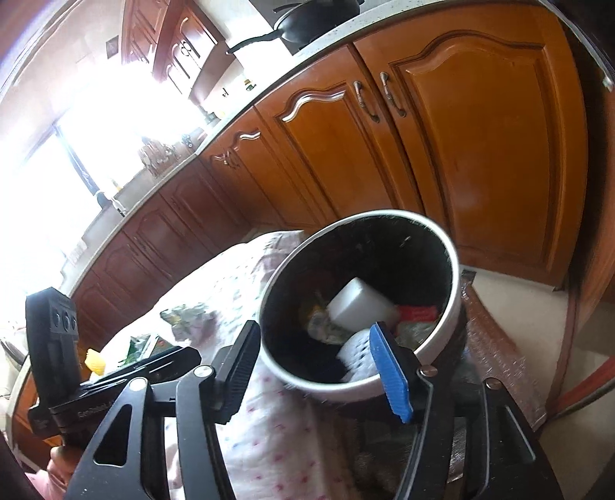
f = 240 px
Question: Estimate depth: the spot at pixel (483, 125). Use cm. Just the number.
Answer: 31.0

Question: What's the spatial distance between the spot at pixel (147, 226) and the spot at pixel (263, 365)? Use cm. Just the number.
Answer: 150.0

Question: At what distance from the camera does the spot at pixel (293, 425) appear? Use cm. Just the number.
Answer: 17.8

Question: Quick one: how much further out is the spot at pixel (150, 129) than the spot at pixel (286, 144)? Use cm. Just the number.
Answer: 78.5

Question: distance from camera to the spot at pixel (147, 226)? Use cm. Just the number.
Answer: 126.2

Question: What depth would a depth sensor at the camera report for the spot at pixel (263, 365)? Use cm. Just the number.
Answer: 22.3

Question: Where along the depth axis is the spot at pixel (241, 267), counting from the camera? Use cm. Just the number.
Answer: 39.3

Question: What's the spatial distance between the spot at pixel (286, 144) and the spot at pixel (150, 129)? Use cm. Just the number.
Answer: 181.7

